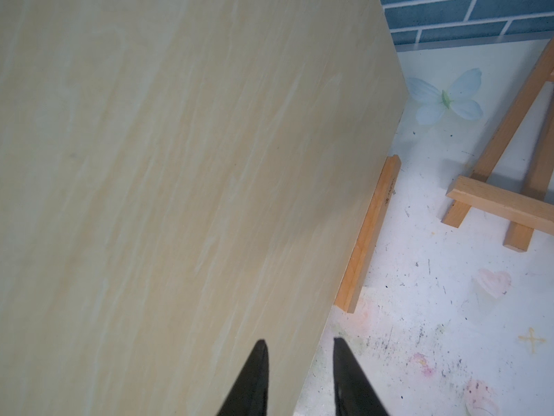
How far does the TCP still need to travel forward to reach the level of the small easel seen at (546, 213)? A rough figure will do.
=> About 7 in.
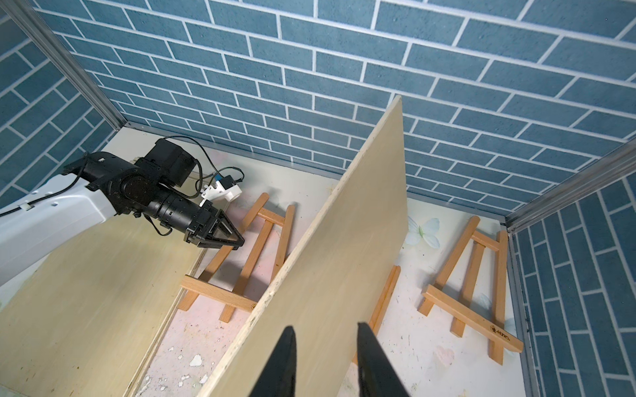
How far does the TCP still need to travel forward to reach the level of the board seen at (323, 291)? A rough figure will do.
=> About 4 in.
